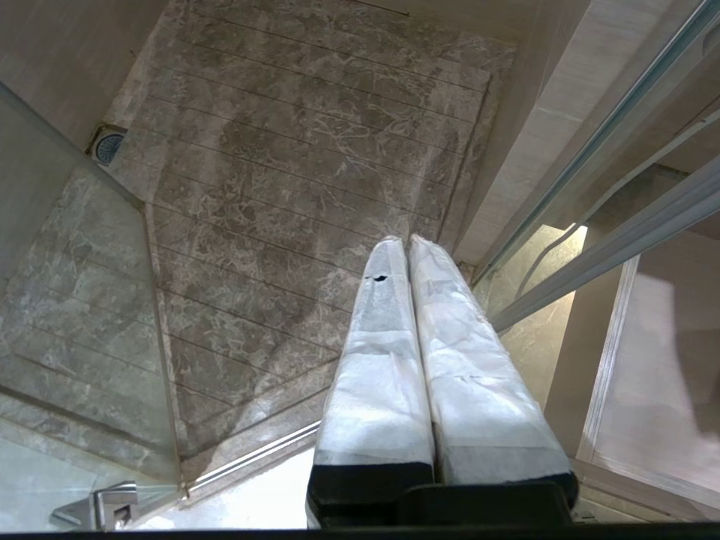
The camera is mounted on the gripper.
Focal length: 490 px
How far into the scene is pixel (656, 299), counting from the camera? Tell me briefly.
It's roughly 714 millimeters from the lens.
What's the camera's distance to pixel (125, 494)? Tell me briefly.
Looks like 624 millimeters.
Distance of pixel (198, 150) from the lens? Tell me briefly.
It's roughly 1024 millimeters from the lens.
